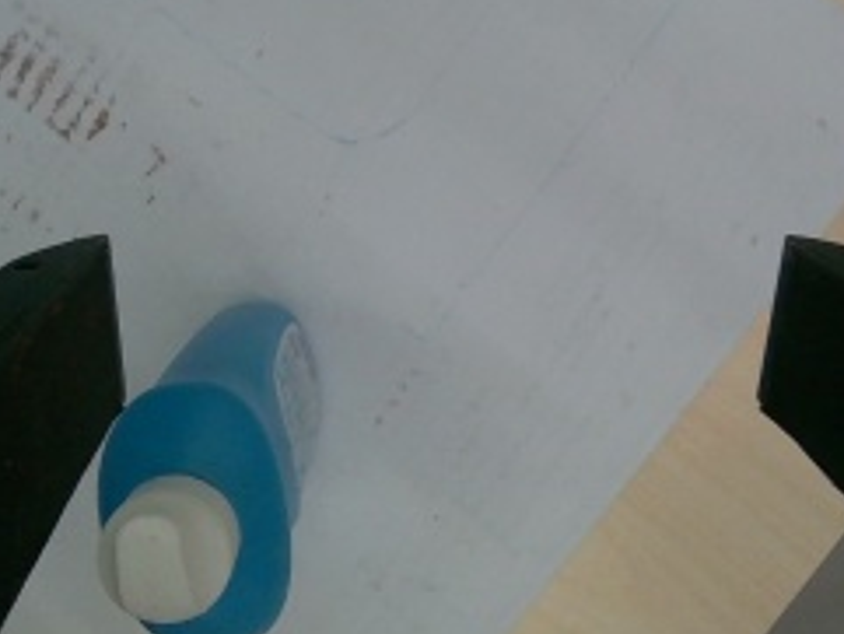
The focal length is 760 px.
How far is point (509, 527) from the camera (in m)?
0.38
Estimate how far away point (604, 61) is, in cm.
37.0
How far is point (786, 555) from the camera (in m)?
0.40
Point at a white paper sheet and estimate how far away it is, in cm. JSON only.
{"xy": [379, 54], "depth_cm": 36.9}
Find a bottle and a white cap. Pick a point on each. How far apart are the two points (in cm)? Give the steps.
Bottle: at (208, 446), depth ~ 20.3 cm
White cap: at (173, 534), depth ~ 17.6 cm
Offset across the image ~ 1.3 cm
Depth offset = 20.3 - 17.6 = 2.7 cm
Straight-line distance = sqrt(offset across the image**2 + depth offset**2) = sqrt(1.3**2 + 2.7**2) = 3.0 cm
